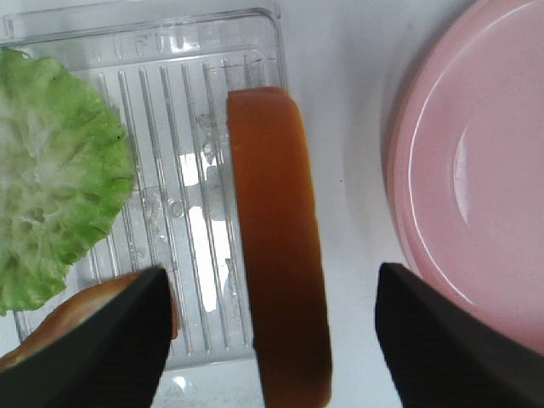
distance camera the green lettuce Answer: 21.3 cm.
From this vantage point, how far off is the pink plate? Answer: 23.1 cm.
